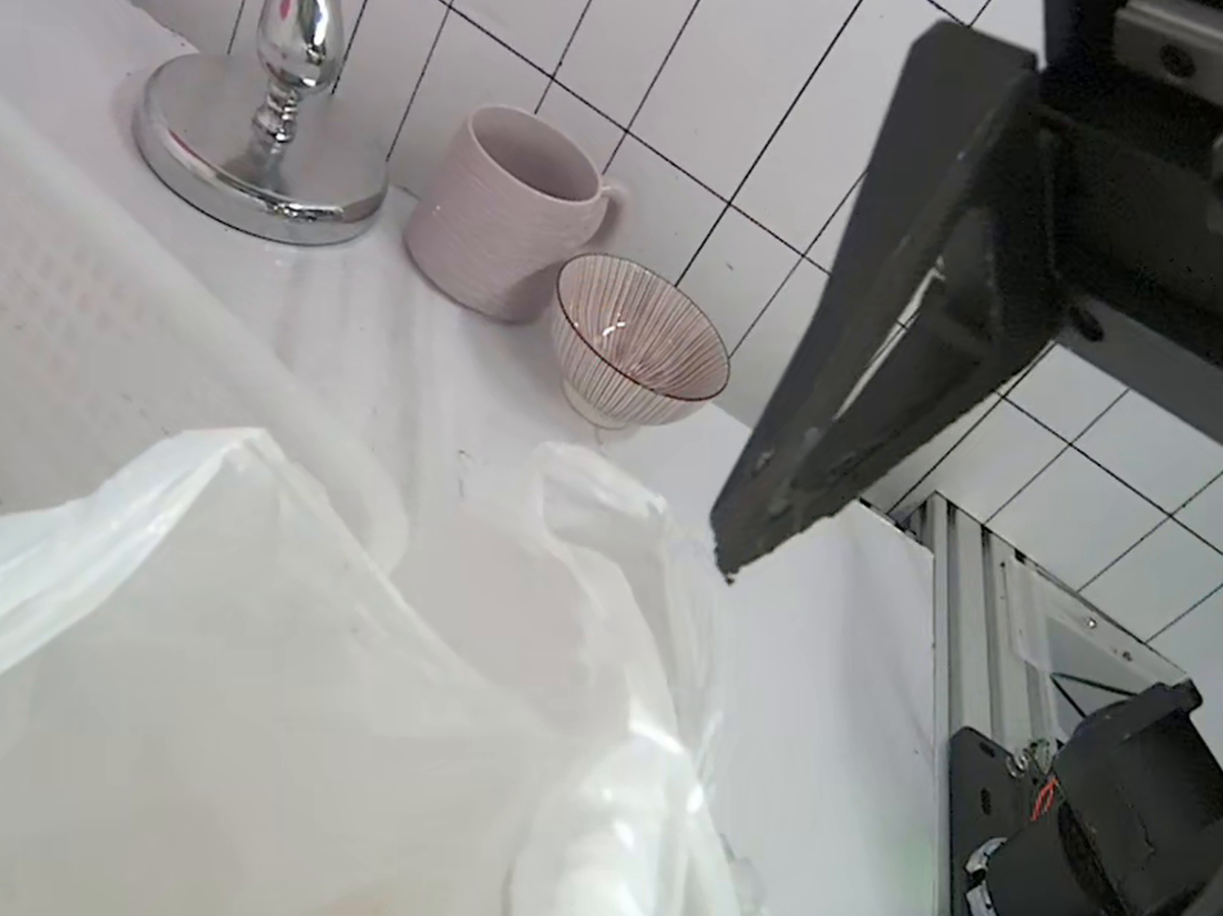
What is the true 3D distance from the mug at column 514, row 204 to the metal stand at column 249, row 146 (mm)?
158 mm.
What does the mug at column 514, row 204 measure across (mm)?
89 mm.
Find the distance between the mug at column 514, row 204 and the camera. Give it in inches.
22.9 in.
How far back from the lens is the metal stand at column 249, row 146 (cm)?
59.5 cm.
